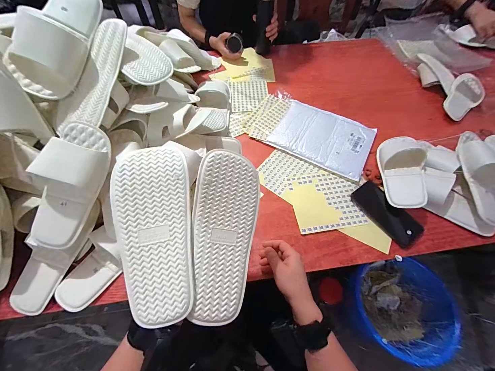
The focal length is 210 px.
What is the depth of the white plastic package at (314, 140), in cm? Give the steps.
Opposite edges: (279, 122), (367, 156)
Real span parallel to the image plane ~ 28.5 cm
Span in pixels = sqrt((367 - 279)**2 + (156 - 122)**2) = 94 px
Depth = focal length * real span / span in pixels = 210 * 28.5 / 94 = 63.7 cm
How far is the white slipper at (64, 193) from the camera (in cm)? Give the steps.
Opposite edges: (89, 125), (32, 245)
Real span parallel to the image plane ~ 24.0 cm
Span in pixels = sqrt((89 - 32)**2 + (245 - 125)**2) = 133 px
Depth = focal length * real span / span in pixels = 210 * 24.0 / 133 = 37.9 cm
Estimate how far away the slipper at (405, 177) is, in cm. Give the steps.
Opposite edges: (402, 136), (402, 208)
Real span parallel to the image plane ~ 18.6 cm
Span in pixels = 208 - 136 = 72 px
Depth = focal length * real span / span in pixels = 210 * 18.6 / 72 = 54.3 cm
